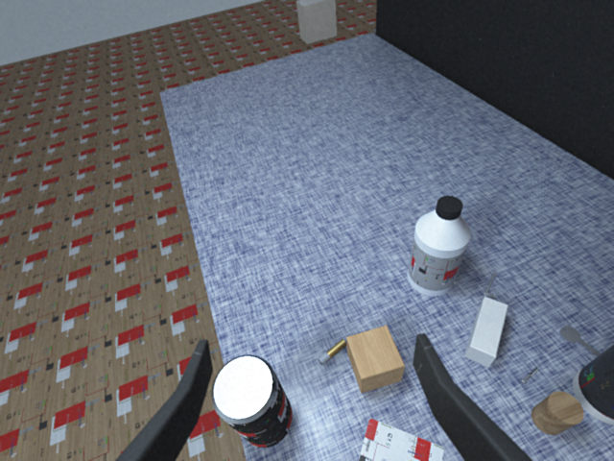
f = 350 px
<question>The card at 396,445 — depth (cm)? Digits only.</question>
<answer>40.0</answer>
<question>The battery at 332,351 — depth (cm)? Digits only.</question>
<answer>47.0</answer>
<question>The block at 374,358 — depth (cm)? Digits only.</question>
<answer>41.5</answer>
